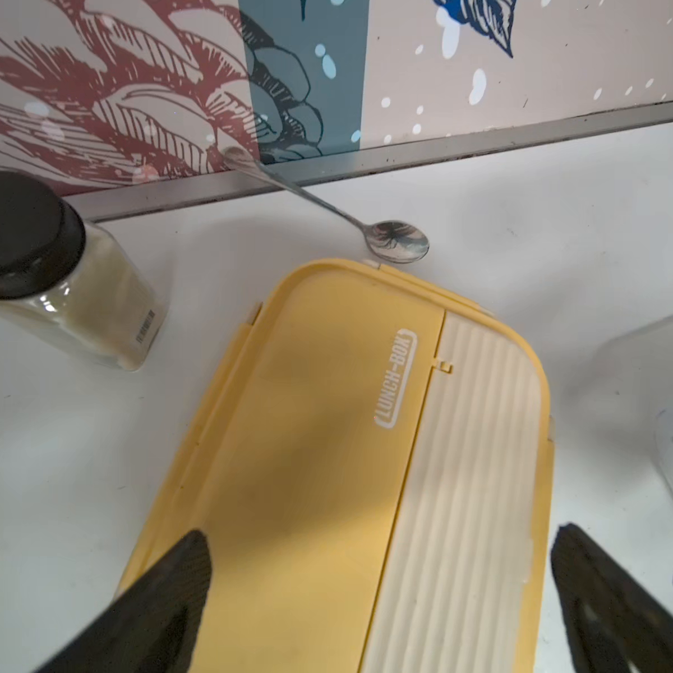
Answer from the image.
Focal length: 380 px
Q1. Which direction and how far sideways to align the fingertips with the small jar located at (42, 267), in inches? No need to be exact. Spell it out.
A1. Left: five inches.

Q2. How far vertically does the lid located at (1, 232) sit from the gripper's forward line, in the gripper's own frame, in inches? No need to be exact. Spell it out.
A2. Up: two inches.

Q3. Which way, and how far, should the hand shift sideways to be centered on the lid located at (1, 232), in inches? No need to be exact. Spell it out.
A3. Left: five inches.

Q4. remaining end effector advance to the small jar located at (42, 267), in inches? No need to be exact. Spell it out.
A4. Three inches.

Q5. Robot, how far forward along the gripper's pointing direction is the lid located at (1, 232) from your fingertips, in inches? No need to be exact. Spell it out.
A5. Three inches.

